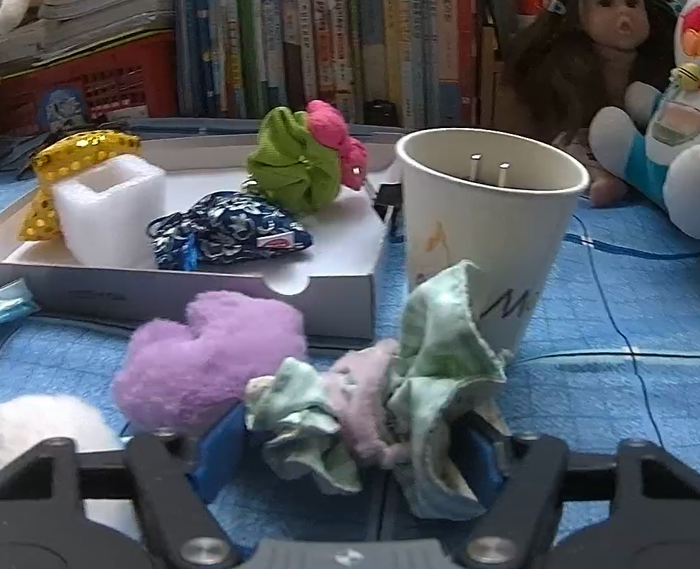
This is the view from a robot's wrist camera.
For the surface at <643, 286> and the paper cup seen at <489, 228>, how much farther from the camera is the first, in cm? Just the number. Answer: 8.8
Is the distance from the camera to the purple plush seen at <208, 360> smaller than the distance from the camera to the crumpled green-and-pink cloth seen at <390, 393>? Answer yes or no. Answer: No.
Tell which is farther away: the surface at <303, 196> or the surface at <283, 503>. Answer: surface at <303, 196>
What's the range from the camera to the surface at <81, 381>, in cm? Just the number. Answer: 20.7
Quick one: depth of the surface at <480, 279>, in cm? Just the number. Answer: 17.8
